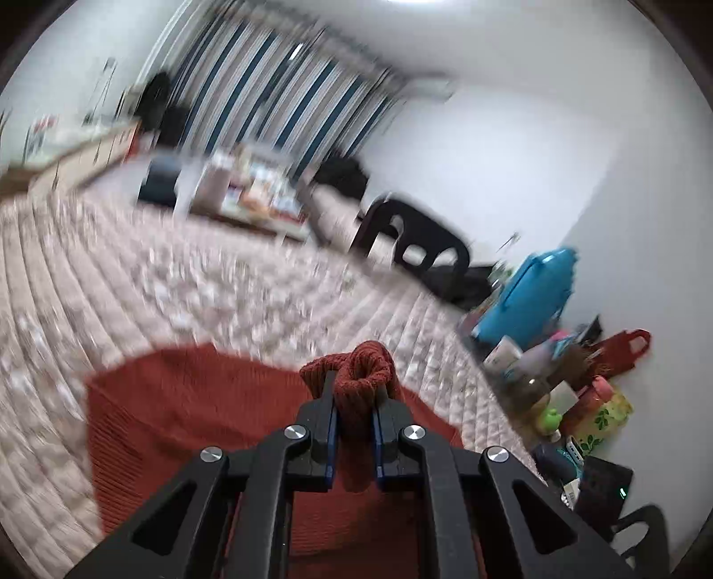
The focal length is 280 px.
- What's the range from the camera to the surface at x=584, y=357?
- 56.4 centimetres
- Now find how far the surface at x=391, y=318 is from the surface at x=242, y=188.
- 125.7 centimetres
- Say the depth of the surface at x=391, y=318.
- 48.3 centimetres
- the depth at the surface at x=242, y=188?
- 134.1 centimetres
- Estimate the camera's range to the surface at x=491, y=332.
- 66.4 centimetres
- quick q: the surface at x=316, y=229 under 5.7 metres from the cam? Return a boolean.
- true
